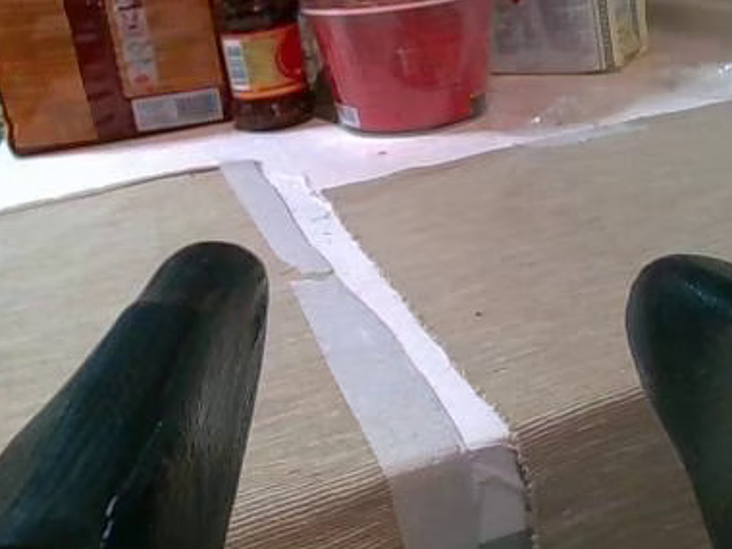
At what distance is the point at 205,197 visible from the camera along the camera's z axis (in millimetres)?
452

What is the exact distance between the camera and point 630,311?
106 mm

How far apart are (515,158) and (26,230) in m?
0.273

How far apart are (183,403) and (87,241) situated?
36.5 centimetres

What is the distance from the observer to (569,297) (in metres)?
0.287

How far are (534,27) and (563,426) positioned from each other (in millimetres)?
432

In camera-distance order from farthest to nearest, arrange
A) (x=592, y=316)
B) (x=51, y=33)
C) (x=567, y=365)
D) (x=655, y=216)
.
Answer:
(x=51, y=33)
(x=655, y=216)
(x=592, y=316)
(x=567, y=365)

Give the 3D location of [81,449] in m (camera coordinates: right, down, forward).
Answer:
(-0.022, 0.014, 0.064)

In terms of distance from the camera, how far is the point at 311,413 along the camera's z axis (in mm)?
249

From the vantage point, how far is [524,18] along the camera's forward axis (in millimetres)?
586

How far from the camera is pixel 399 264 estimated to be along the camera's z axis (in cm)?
33.5

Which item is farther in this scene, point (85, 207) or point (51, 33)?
point (51, 33)

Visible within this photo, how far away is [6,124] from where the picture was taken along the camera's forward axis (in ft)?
1.948

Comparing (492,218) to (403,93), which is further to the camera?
(403,93)

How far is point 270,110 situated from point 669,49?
1.061 ft

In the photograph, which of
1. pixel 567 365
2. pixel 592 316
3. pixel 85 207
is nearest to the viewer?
pixel 567 365

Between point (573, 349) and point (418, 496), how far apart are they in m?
0.073

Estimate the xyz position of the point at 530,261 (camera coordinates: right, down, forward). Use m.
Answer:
(0.067, -0.006, 0.317)

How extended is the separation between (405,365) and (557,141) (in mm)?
234

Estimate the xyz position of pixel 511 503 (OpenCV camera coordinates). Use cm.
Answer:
(4.3, 6.7, 23.6)

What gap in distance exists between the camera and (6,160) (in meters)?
0.604

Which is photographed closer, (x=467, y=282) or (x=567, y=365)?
(x=567, y=365)

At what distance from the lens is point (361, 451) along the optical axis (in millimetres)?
230
